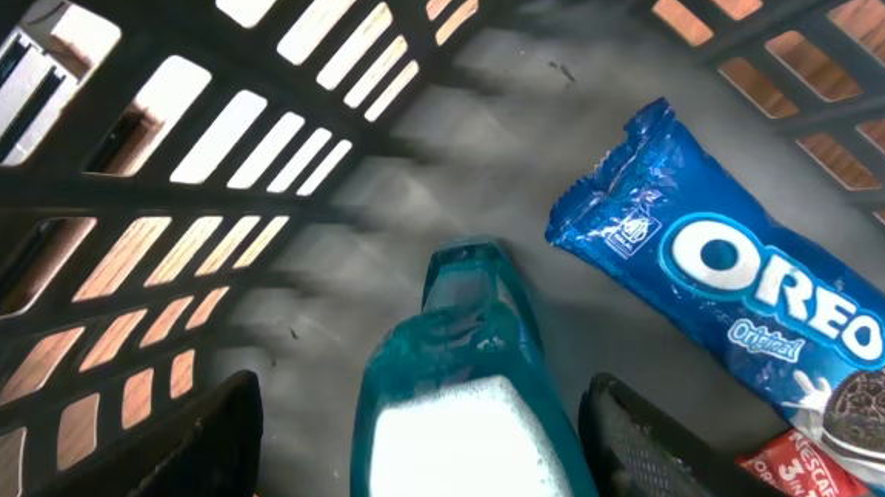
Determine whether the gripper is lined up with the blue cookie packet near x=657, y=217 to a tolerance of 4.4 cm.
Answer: no
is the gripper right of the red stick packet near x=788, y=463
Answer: no
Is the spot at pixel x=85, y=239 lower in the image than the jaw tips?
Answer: no
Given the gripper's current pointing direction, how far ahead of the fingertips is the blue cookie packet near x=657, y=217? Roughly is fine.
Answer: about 8 cm
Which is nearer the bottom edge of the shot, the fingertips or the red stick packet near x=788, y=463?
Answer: the red stick packet near x=788, y=463
